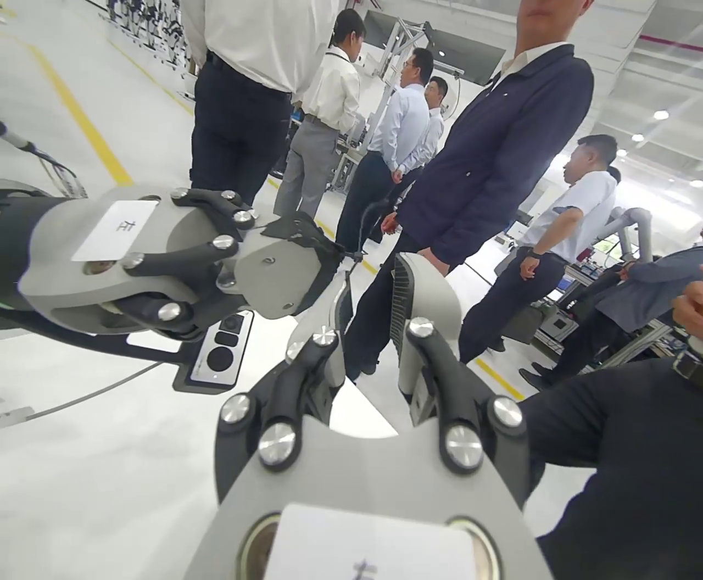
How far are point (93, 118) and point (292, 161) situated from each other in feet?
6.184

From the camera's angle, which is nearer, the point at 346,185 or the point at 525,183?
the point at 525,183

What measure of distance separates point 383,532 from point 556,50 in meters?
1.003

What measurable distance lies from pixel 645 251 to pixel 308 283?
12.132 ft

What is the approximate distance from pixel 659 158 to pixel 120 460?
5.788 meters

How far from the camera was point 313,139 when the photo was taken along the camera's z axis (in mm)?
1791

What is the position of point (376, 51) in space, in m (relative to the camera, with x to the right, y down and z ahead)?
(0.062, -3.644, 4.066)

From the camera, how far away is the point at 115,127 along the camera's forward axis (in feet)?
7.254

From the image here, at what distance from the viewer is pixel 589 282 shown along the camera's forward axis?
2.560m

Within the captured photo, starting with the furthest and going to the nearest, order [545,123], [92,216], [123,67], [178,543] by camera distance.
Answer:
[123,67] → [545,123] → [178,543] → [92,216]

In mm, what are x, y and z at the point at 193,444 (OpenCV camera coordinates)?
(-223, 215, 304)

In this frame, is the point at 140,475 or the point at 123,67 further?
the point at 123,67

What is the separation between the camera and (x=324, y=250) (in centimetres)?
11.9

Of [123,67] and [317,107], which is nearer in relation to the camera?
[317,107]

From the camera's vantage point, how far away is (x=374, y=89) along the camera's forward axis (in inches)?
164.48

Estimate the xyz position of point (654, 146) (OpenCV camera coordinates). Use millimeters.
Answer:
(4049, -1785, 3501)

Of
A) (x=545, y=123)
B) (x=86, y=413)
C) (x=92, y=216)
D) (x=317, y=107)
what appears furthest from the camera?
(x=317, y=107)

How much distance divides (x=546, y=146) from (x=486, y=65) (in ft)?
15.905

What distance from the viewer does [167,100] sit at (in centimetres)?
358.9

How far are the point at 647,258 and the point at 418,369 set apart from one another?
3709mm

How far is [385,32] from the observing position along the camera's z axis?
13.570 feet

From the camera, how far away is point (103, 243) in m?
0.107

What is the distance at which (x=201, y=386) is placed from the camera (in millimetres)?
171
